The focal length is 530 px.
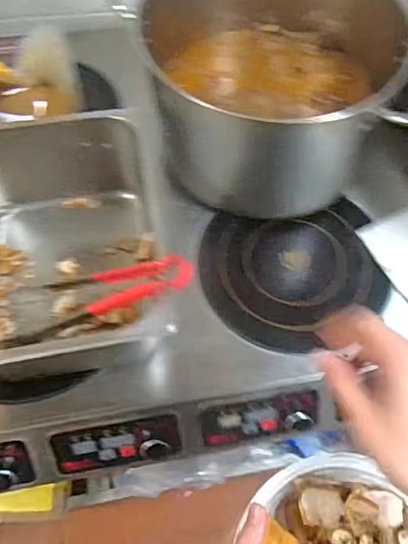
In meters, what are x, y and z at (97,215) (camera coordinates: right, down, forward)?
(-0.159, -0.086, 0.815)

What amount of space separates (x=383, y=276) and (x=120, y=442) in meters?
0.42

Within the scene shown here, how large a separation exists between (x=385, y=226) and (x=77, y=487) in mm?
953

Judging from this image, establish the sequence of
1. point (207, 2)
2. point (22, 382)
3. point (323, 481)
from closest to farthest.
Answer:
point (323, 481), point (22, 382), point (207, 2)

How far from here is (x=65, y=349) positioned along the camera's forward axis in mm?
590

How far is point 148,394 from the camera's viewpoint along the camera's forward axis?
78.8 centimetres

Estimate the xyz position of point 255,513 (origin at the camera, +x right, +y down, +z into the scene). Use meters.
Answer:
(0.041, 0.184, 0.412)

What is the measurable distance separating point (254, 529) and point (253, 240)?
0.44 meters

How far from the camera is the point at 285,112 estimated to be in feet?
2.49

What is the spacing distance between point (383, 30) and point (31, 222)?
61.6 cm

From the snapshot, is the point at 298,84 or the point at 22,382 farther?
the point at 298,84

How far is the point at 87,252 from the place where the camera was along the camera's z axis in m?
0.78

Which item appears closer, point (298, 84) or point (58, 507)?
point (298, 84)

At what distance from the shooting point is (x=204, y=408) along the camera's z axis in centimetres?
69.4

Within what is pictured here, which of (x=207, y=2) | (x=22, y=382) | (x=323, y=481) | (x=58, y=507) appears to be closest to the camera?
(x=323, y=481)

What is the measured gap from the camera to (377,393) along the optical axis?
34.5 cm

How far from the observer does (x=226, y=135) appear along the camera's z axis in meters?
0.74

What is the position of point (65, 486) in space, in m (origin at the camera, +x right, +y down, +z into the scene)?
(-0.302, 0.472, 1.226)

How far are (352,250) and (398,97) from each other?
23.7 centimetres

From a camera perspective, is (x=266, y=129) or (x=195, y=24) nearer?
(x=266, y=129)

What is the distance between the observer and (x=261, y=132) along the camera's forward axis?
0.71m

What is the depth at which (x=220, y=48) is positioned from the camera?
816 millimetres

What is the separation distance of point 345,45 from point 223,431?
632mm
